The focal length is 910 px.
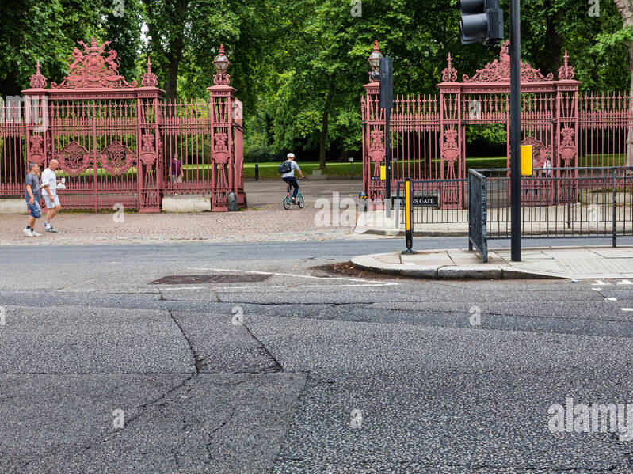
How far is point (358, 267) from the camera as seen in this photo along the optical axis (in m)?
12.9

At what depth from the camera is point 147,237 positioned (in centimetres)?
1964

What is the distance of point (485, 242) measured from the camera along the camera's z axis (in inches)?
495

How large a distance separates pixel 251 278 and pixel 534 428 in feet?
24.3

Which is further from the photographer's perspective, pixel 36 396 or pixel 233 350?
pixel 233 350

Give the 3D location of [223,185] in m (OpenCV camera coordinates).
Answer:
(-2.75, -1.53, 27.26)

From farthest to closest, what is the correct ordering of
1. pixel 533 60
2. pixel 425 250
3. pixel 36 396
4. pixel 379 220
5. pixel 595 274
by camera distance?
1. pixel 533 60
2. pixel 379 220
3. pixel 425 250
4. pixel 595 274
5. pixel 36 396

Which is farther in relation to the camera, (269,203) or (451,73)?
(269,203)

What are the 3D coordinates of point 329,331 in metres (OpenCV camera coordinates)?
(0.12, 0.83, 7.93)

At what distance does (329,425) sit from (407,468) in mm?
836

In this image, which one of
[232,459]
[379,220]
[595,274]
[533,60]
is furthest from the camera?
[533,60]

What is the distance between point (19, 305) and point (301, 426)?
5775mm

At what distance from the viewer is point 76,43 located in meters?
33.9

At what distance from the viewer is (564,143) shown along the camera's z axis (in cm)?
2427

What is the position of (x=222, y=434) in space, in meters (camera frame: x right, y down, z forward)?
(-0.50, 1.06, 4.88)

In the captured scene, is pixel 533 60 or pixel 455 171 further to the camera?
pixel 533 60

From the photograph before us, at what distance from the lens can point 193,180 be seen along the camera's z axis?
27598mm

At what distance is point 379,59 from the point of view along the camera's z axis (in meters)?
21.4

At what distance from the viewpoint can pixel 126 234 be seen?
20.4 metres

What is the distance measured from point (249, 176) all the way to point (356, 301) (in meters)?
53.7

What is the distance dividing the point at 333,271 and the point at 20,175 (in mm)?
17461

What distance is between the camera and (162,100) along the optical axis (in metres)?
29.9

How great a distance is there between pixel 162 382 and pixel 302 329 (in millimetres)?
2139
